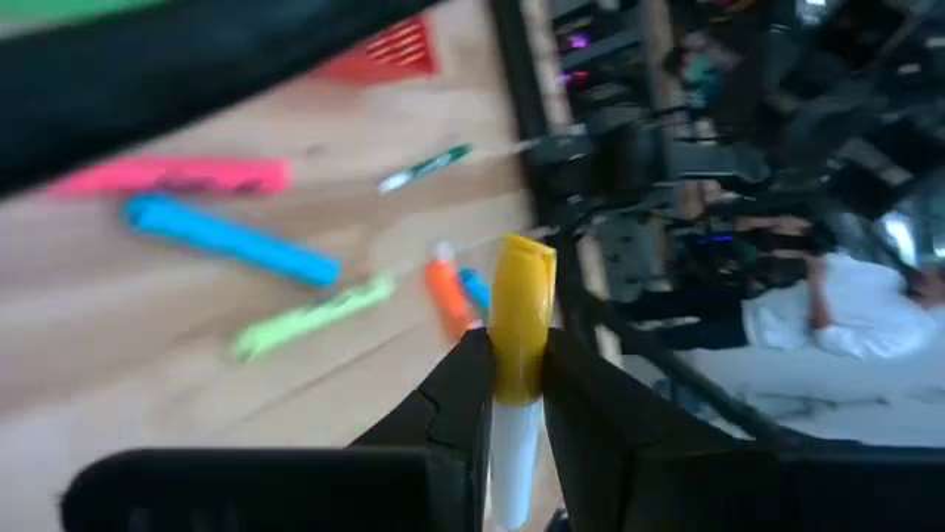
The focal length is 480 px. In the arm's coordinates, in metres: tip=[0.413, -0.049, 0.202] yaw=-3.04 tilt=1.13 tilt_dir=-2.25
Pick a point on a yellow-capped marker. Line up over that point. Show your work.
Yellow-capped marker: pixel (523, 287)
Where the gripper would land: (124, 398)
Offset right in the picture ≈ -0.016 m (measured parallel to the ground, though from here the point appears right of the landing spot)
Offset up in the picture ≈ 0.011 m
Picture right, in the arm's axes = (cos(yaw), sin(yaw)) = (cos(-3.04), sin(-3.04)) = (-0.995, -0.101)
Picture up, in the arm's axes = (-sin(yaw), cos(yaw)) = (0.101, -0.995)
Move = offset right · picture right + offset up · picture up = -0.016 · (-0.995, -0.101) + 0.011 · (0.101, -0.995) = (0.017, -0.009) m
New position = tip + move = (0.413, -0.049) + (0.017, -0.009) = (0.430, -0.058) m
Distance to move = √(0.017² + (-0.009)²) = 0.019 m
Lined up already (within 0.02 m)? 0.019 < 0.02, so yes
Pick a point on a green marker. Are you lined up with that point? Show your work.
Green marker: pixel (270, 333)
Where the gripper would land: (124, 398)
Offset right in the picture ≈ 0.058 m
Offset up in the picture ≈ 0.039 m
Picture right, in the arm's axes = (cos(yaw), sin(yaw)) = (cos(-3.04), sin(-3.04)) = (-0.995, -0.101)
Picture up, in the arm's axes = (-sin(yaw), cos(yaw)) = (0.101, -0.995)
Move = offset right · picture right + offset up · picture up = 0.058 · (-0.995, -0.101) + 0.039 · (0.101, -0.995) = (-0.054, -0.045) m
New position = tip + move = (0.413, -0.049) + (-0.054, -0.045) = (0.359, -0.094) m
Distance to move = √((-0.054)² + (-0.045)²) = 0.070 m
Lined up (within 0.02 m)? 0.070 ≥ 0.02, so no
